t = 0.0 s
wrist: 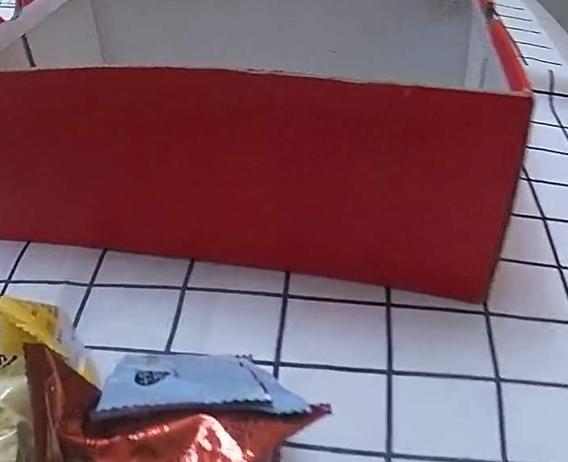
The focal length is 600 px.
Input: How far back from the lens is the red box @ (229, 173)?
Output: 248 mm
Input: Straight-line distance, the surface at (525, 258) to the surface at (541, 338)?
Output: 52 mm
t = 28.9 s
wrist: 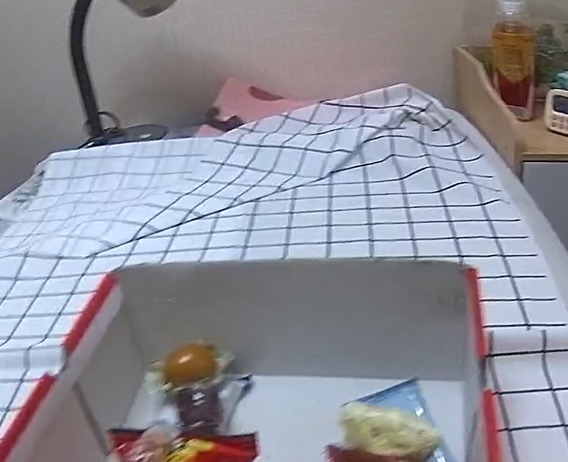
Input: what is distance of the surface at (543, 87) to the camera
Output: 883 mm
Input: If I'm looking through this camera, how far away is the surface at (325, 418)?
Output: 437 mm
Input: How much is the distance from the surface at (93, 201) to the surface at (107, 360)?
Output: 453 mm
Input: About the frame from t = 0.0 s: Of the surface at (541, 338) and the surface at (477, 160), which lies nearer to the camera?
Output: the surface at (477, 160)
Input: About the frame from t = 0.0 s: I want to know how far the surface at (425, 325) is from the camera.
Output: 260 mm
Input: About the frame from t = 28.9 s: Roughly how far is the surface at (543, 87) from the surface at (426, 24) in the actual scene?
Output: 247 mm
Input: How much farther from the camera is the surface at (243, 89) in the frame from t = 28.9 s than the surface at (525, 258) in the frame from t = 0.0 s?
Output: 785 mm
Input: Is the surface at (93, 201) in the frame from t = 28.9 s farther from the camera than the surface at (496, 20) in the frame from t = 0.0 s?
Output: yes
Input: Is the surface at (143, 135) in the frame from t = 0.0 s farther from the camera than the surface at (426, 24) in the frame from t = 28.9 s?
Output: no
